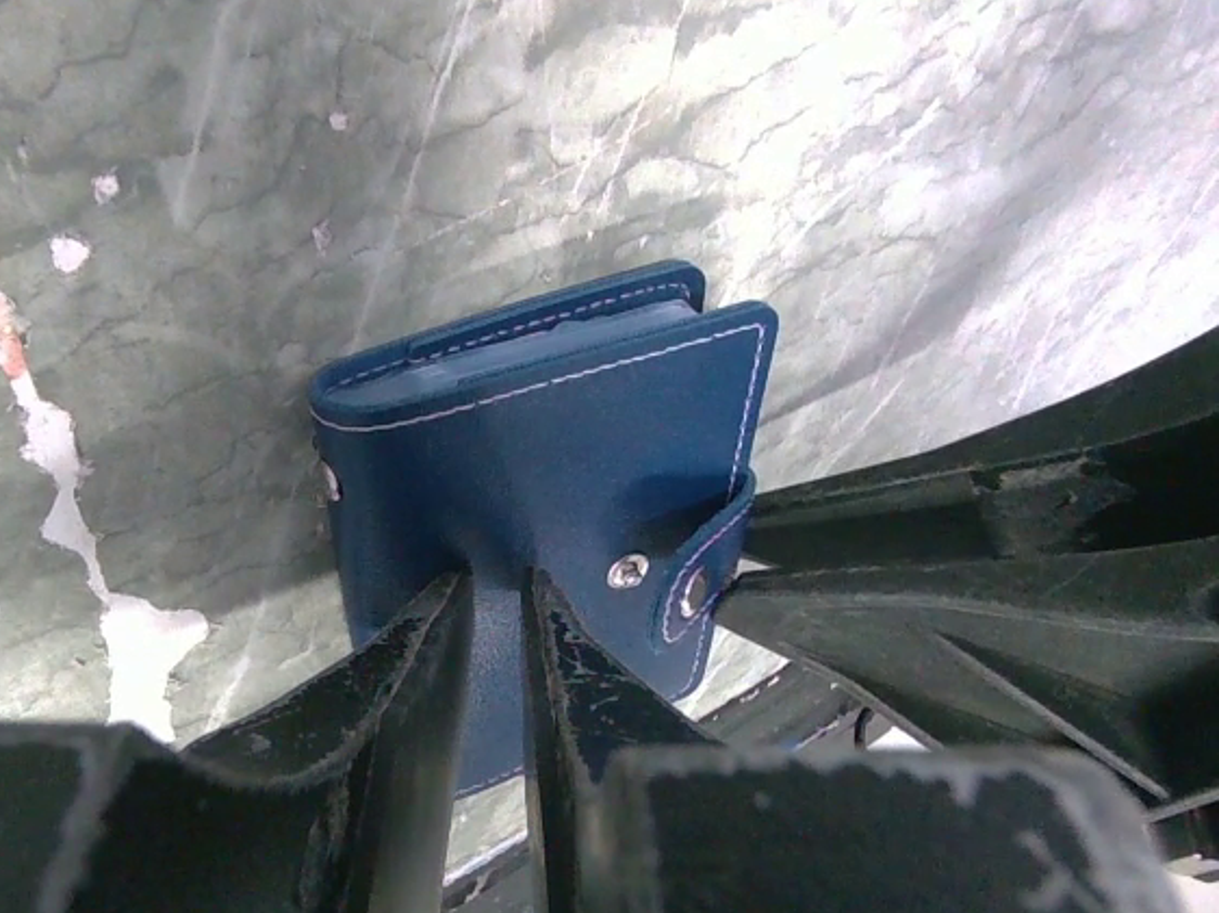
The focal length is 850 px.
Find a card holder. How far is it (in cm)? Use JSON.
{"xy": [565, 432], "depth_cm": 13.5}
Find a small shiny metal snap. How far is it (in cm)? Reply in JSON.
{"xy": [627, 571], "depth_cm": 16.5}
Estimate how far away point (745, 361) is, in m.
0.14
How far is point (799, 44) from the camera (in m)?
0.14
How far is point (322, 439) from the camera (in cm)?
12.1
